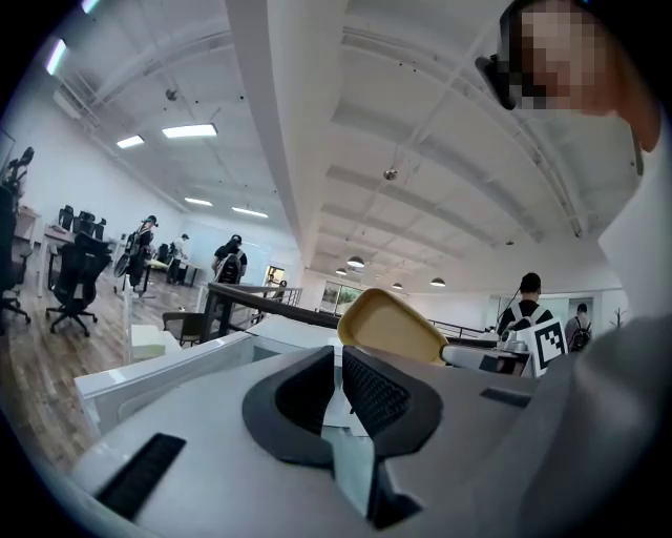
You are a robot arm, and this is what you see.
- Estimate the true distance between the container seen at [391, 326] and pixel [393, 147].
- ~3.10m
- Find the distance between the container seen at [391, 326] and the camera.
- ~0.24m
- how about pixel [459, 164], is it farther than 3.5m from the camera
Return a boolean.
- false
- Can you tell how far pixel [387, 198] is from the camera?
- ~3.68m
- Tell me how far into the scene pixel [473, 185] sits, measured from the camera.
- ~2.16m
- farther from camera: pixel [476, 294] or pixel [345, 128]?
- pixel [476, 294]
